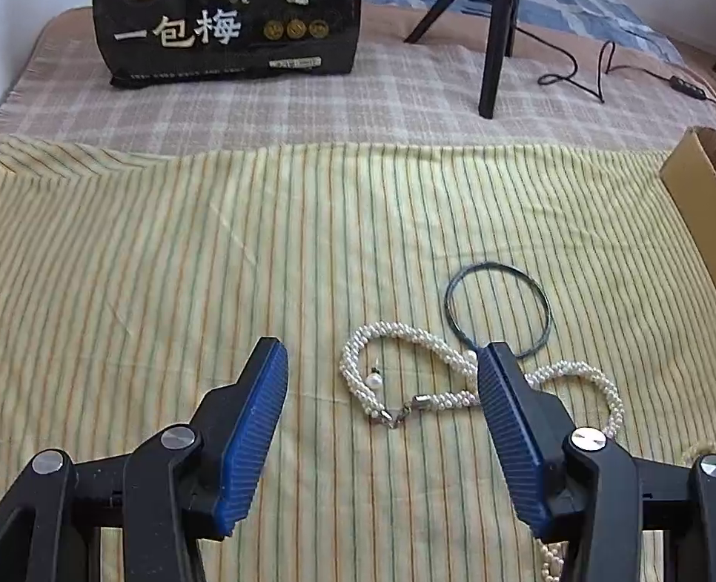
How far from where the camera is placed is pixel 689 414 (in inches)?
9.75

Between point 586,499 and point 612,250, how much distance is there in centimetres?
30.1

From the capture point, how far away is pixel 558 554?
201 millimetres

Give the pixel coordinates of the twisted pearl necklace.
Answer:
(430,353)

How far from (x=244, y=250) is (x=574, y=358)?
0.711 feet

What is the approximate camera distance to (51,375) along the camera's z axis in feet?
0.704

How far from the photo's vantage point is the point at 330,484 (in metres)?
0.214

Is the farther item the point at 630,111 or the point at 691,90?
the point at 691,90

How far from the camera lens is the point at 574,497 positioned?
6.9 centimetres

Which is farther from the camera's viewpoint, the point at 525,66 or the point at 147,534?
the point at 525,66

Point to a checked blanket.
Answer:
(378, 101)

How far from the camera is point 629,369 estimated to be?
0.262 metres

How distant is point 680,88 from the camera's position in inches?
19.50

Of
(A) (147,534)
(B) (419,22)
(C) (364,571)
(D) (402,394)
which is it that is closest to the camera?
(A) (147,534)

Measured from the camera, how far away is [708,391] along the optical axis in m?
0.257

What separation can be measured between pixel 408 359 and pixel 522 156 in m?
0.208

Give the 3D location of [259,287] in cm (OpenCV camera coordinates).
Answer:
(-5.7, -0.2, 26.4)

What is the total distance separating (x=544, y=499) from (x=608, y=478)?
12mm

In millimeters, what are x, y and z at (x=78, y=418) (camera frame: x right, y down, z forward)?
(-150, 73, 208)
